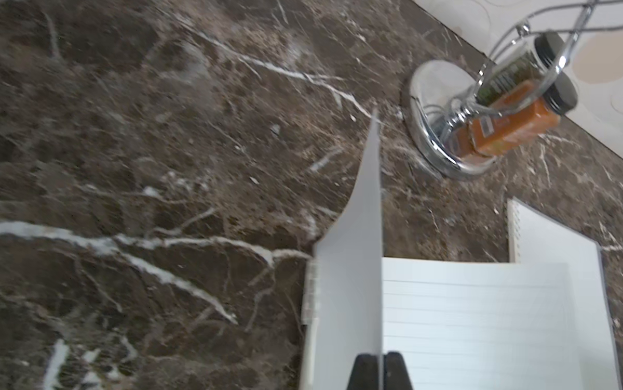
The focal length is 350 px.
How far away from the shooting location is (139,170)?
0.857 ft

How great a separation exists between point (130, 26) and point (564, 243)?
0.526 metres

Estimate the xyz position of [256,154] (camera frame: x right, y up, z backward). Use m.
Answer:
(-0.042, 0.031, -0.297)

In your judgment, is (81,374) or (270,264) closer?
(81,374)

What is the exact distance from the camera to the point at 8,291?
0.723ft

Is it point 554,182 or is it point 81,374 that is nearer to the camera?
point 81,374

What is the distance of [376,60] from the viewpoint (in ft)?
1.270

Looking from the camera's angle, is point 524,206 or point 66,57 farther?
point 524,206

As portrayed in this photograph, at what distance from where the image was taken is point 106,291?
235 millimetres

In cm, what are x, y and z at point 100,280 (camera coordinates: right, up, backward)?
(-12.1, -4.6, -23.6)

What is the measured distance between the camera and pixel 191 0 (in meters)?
0.318

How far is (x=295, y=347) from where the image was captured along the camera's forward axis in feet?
0.861

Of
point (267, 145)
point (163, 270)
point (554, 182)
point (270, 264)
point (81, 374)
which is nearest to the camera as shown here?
point (81, 374)

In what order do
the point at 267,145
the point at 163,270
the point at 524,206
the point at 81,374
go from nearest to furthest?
the point at 81,374, the point at 163,270, the point at 267,145, the point at 524,206

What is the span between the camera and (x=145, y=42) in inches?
11.46

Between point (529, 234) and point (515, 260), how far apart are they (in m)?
0.051

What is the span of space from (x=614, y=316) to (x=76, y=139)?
24.37 inches

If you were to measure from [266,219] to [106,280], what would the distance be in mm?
102

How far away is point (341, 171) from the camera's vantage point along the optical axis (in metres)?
0.323

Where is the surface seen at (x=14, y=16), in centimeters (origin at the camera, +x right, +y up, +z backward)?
(-19.1, 11.1, -26.3)

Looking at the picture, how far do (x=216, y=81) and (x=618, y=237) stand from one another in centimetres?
62.1

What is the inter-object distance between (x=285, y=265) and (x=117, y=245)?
0.107 m

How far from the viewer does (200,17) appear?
316mm
